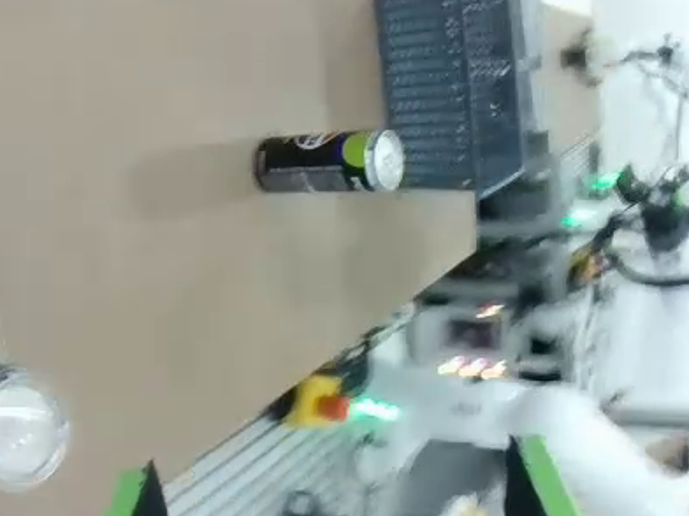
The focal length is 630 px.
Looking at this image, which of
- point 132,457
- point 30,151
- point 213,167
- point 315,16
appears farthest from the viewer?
point 315,16

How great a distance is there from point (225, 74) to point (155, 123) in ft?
0.339

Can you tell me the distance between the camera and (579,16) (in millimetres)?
2950

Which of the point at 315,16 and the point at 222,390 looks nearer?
the point at 222,390

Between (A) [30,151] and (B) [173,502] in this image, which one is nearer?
(A) [30,151]

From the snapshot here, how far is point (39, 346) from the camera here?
420mm

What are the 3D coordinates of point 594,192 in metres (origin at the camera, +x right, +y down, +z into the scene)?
(1.216, -0.328, 2.919)

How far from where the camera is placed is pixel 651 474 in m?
0.819

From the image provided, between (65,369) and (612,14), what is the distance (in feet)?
13.644

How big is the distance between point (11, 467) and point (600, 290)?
9.515 ft

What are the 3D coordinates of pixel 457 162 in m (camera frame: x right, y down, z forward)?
(0.143, -0.122, 0.788)

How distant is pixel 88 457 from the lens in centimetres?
45.9

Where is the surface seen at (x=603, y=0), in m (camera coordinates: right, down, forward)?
(1.694, -1.687, 3.694)

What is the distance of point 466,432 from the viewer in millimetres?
981

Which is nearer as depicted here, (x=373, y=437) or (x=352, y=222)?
(x=352, y=222)

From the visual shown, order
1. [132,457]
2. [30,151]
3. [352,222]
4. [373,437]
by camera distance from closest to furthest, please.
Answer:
1. [30,151]
2. [132,457]
3. [352,222]
4. [373,437]

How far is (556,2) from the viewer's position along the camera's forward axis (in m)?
2.642

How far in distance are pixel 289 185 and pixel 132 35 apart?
21.2 centimetres

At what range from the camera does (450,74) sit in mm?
763

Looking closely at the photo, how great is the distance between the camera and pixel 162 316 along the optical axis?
527 millimetres

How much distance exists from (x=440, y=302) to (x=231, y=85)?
2691 mm

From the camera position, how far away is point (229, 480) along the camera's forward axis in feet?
2.678

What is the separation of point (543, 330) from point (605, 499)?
235.7cm
